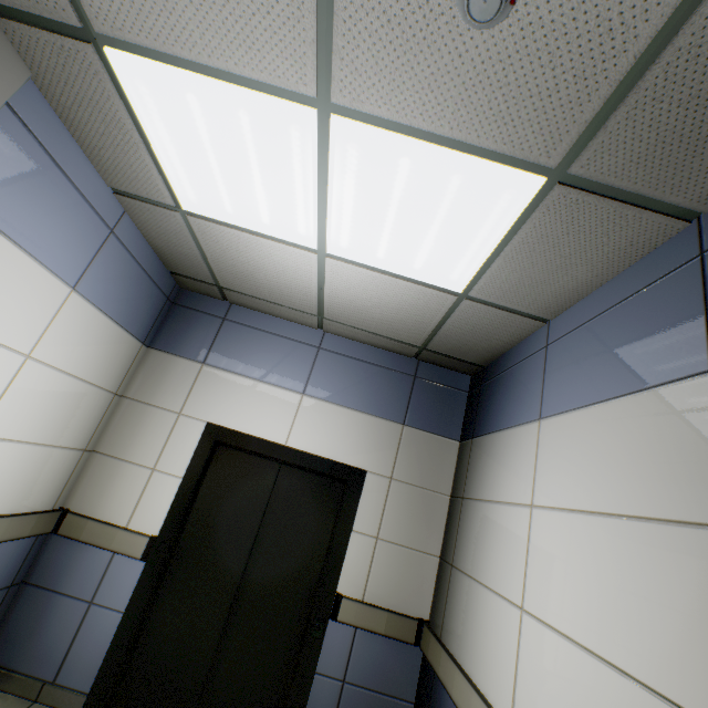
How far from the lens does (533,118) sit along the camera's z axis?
4.20ft

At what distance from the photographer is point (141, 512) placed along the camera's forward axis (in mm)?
2914

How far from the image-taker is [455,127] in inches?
54.6

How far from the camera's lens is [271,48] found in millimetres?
1310

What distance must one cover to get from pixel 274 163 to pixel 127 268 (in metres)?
1.73

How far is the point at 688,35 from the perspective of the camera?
38.6 inches

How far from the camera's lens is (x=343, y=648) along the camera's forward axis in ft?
8.96

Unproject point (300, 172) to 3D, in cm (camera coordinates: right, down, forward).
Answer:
(-27, -93, 180)

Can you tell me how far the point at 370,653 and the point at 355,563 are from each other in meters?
0.62

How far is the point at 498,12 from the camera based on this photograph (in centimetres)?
98

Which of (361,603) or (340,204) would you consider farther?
(361,603)

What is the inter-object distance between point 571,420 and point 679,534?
74 centimetres

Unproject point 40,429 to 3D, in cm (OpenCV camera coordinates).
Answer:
(-215, 52, 243)

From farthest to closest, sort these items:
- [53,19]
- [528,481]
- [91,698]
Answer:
[91,698] → [528,481] → [53,19]

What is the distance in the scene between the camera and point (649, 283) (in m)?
1.60

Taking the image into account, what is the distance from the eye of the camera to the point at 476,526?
253 cm

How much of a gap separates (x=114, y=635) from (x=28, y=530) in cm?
99

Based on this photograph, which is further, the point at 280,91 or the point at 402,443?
the point at 402,443

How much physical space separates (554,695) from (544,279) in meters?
1.92

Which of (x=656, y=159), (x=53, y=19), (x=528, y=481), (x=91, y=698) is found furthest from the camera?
(x=91, y=698)

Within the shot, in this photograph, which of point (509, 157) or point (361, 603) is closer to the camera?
point (509, 157)

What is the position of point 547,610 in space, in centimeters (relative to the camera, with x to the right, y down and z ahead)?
(88, 117, 162)

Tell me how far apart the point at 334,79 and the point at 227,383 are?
2642 mm
